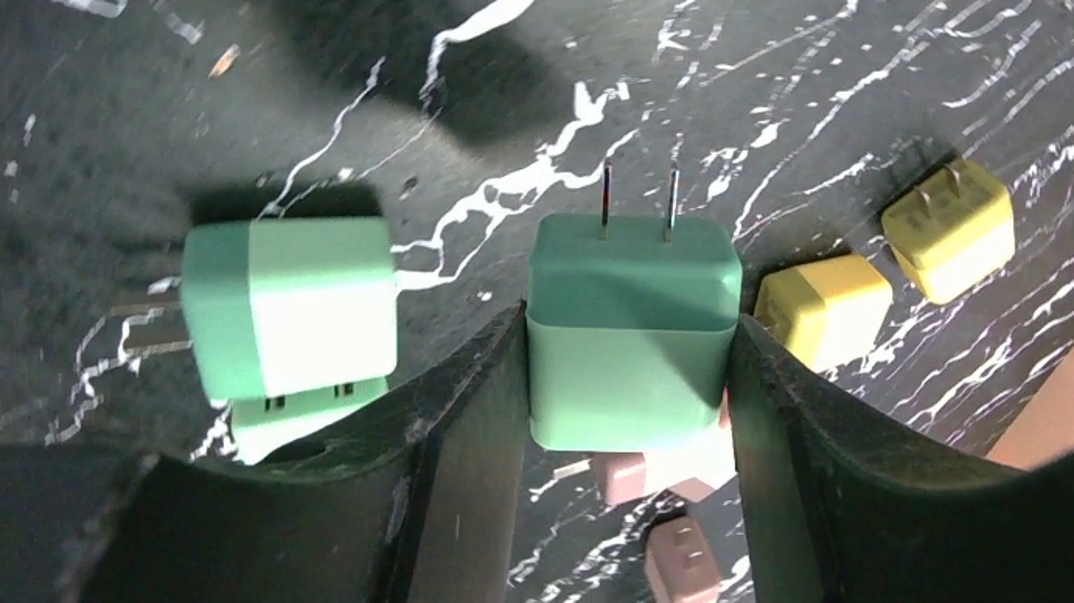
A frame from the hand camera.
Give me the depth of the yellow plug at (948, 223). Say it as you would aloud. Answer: Two hundred forty-three millimetres
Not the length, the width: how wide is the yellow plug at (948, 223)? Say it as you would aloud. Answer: Forty-five millimetres
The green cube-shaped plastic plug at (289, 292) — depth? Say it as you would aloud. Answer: One hundred fifty-six millimetres
